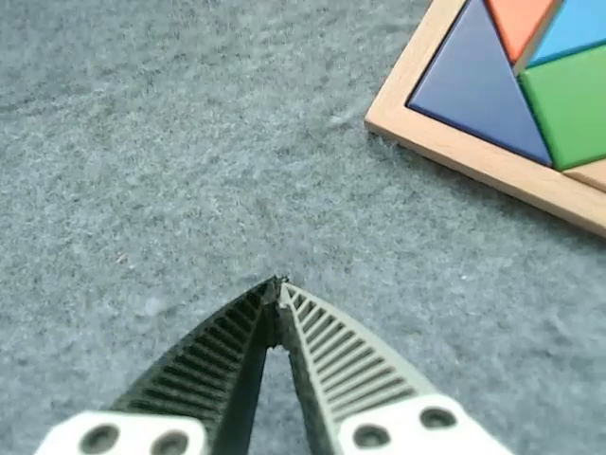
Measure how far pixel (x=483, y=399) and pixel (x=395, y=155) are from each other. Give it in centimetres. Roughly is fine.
Somewhere around 8 cm.

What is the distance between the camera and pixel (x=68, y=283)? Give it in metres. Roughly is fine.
Looks like 0.17 m.

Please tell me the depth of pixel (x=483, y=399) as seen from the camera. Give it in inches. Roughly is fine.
Roughly 5 in.

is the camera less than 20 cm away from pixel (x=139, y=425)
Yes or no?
yes

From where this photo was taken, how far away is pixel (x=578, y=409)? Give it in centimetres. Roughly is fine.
Approximately 12 cm.

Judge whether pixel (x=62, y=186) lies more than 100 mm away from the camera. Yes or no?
yes

